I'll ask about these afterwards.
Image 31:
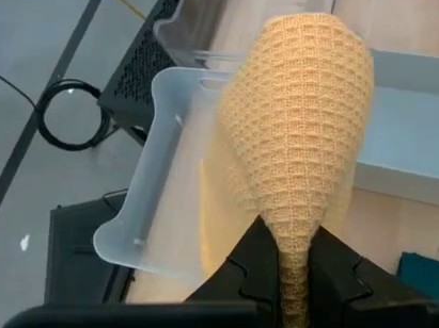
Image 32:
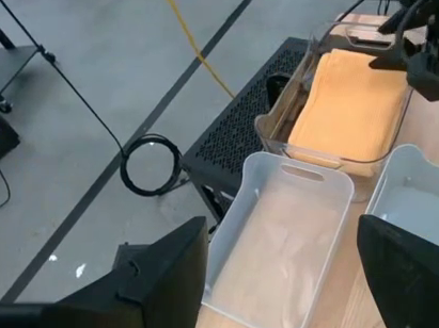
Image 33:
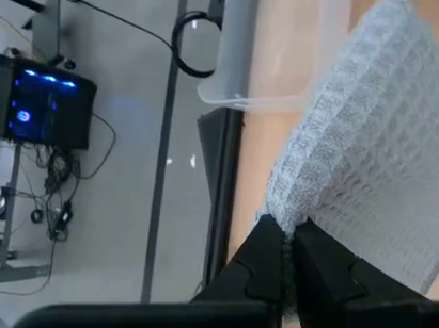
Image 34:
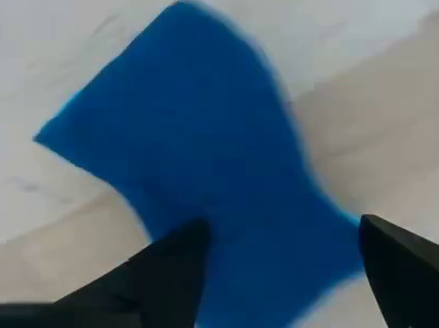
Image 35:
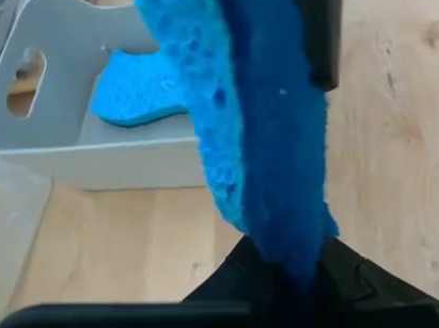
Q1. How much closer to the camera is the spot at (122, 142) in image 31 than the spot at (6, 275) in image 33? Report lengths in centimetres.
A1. 89.1 cm

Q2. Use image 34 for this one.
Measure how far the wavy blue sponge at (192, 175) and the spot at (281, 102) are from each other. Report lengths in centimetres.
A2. 3.7 cm

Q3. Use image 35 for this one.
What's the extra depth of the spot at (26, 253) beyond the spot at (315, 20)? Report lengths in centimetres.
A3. 20.8 cm

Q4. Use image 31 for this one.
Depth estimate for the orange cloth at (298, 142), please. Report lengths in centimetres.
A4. 8.2 cm

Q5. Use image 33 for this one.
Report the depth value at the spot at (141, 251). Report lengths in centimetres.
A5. 186.4 cm

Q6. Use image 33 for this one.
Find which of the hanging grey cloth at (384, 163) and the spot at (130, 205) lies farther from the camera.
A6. The spot at (130, 205)

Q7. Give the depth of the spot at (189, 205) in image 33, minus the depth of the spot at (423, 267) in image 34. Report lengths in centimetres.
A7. 159.2 cm

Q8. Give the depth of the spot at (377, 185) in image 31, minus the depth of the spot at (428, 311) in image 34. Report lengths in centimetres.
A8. 25.0 cm

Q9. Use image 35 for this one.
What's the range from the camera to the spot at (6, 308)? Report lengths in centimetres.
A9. 25.5 cm

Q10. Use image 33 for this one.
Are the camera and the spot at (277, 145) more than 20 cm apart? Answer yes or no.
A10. Yes

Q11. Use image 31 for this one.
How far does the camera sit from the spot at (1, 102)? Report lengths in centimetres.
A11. 175.5 cm

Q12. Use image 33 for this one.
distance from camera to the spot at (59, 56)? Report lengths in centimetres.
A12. 249.4 cm

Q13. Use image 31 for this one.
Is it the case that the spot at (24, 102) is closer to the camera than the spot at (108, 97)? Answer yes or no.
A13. No

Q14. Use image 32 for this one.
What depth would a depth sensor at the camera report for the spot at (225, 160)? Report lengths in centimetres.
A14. 88.7 cm

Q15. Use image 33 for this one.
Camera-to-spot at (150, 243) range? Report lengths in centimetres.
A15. 181.8 cm

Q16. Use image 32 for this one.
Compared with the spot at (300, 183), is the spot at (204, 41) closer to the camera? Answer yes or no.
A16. No

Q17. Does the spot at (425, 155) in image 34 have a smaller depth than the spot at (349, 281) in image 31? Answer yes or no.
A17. No

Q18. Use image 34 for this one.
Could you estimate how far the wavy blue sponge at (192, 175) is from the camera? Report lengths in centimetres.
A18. 10.9 cm

